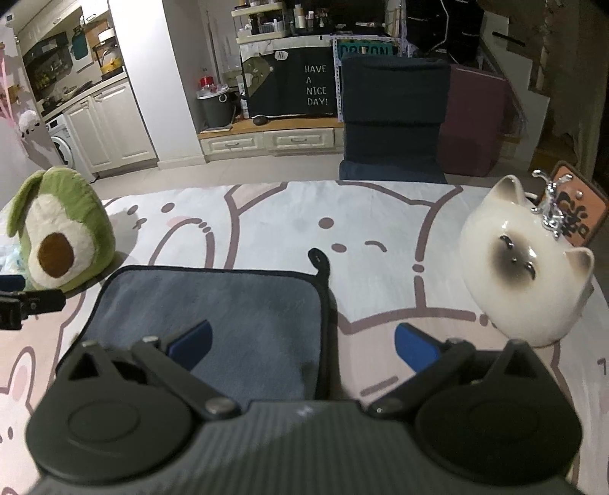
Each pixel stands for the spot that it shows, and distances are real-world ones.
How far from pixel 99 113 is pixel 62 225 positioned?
230.6 cm

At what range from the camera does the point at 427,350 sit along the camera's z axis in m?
0.099

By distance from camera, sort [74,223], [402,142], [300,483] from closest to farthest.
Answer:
[300,483]
[74,223]
[402,142]

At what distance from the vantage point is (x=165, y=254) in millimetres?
359

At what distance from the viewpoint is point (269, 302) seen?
286mm

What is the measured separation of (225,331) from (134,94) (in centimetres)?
221.8

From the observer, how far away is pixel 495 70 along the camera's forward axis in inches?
47.41

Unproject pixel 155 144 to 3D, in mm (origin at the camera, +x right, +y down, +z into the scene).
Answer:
(-1209, -929, 1949)

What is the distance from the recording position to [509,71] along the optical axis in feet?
3.847

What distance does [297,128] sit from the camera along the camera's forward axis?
179.6 centimetres

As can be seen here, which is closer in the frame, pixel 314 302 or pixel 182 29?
pixel 314 302

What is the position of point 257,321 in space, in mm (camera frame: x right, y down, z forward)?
(-45, 62, 272)

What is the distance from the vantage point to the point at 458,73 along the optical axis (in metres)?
1.130

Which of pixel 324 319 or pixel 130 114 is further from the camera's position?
pixel 130 114

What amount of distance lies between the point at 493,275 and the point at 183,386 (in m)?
0.268

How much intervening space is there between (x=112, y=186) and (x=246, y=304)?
100.66 inches

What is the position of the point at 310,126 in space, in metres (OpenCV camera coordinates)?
(0.045, -0.899, 1.788)

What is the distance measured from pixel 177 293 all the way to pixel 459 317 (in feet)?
1.024

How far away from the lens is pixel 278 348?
248 millimetres

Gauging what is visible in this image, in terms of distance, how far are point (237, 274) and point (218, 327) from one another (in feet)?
0.227

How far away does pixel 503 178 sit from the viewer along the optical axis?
0.743 feet

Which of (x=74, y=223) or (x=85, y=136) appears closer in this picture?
(x=74, y=223)

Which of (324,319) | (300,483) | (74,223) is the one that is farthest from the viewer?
(74,223)
